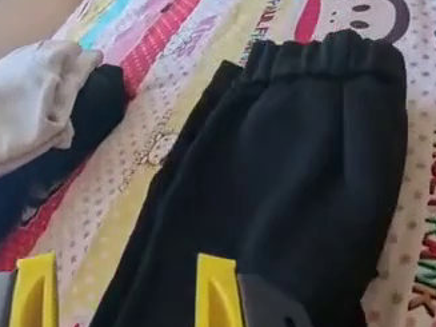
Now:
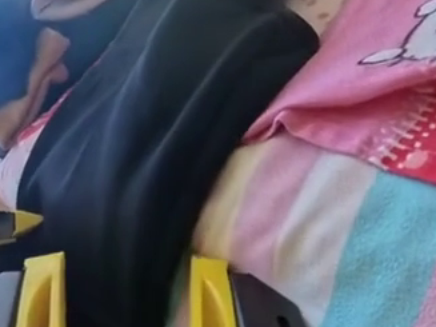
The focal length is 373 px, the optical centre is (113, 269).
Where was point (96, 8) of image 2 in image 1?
[6, 177]
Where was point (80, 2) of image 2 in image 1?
out of view
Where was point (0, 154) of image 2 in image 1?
out of view
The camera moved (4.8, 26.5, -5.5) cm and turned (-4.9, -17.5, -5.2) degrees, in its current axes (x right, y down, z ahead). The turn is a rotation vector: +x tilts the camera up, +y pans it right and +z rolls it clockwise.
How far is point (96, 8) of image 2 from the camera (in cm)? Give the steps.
Match in image 1: (6, 177)
Lens distortion: too large to triangulate
Depth ≈ 53.7 cm
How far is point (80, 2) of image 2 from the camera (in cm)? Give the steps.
Match in image 1: out of view, so can't triangulate
Depth ≈ 52.3 cm
